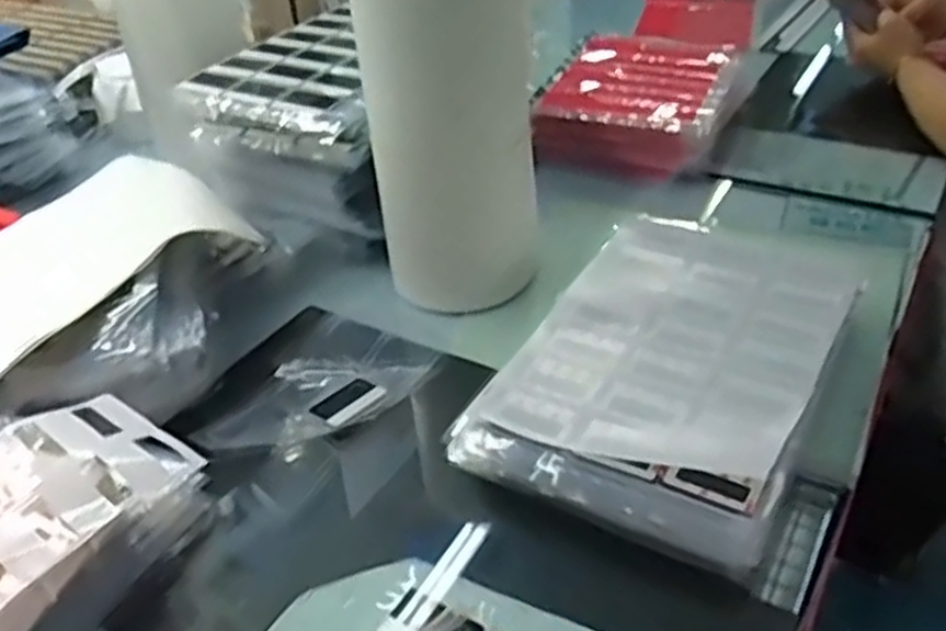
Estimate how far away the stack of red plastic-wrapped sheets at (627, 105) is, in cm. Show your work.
Opposite edges: (540, 96), (731, 117)
Actual size ≈ 21.9 cm
Size in the image = √((731 − 540)² + (117 − 96)²) = 192 px
Focal length ≈ 860 px
Distance from the camera = focal length × actual size / size in the image = 860 × 21.9 / 192 = 98.1 cm
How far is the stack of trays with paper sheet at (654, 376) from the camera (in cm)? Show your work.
Opposite edges: (782, 238), (662, 552)
Actual size ≈ 24.7 cm
Size in the image = √((782 − 662)² + (552 − 238)²) = 336 px
Distance from the camera = focal length × actual size / size in the image = 860 × 24.7 / 336 = 63.2 cm
